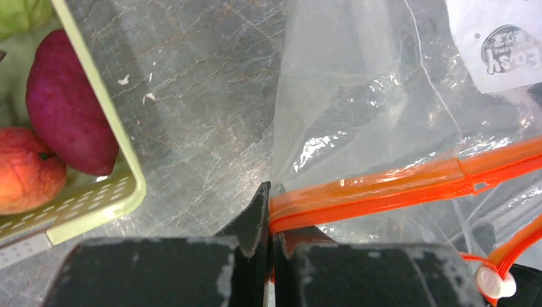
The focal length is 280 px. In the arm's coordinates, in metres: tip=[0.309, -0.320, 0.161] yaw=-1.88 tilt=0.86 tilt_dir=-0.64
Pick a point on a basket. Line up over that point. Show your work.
Basket: at (95, 198)
Spot straight below the gripper: (271, 188)
Offset right in the picture: about -0.104 m
Offset up in the picture: about -0.019 m
Picture right, in the arm's axes = (cos(yaw), sin(yaw)) = (cos(-1.88), sin(-1.88)) = (-0.304, -0.953)
Picture up, in the arm's axes = (-sin(yaw), cos(yaw)) = (0.953, -0.304)
Move = offset right * picture right + offset up * picture up = -0.104 * (-0.304, -0.953) + (-0.019) * (0.953, -0.304) = (0.014, 0.105) m
New position = tip + move = (0.309, -0.320) + (0.014, 0.105) = (0.323, -0.215) m
Distance to move = sqrt(0.014^2 + 0.105^2) = 0.106 m
Lined up before moving (within 0.02 m)? 0.106 >= 0.02, so no
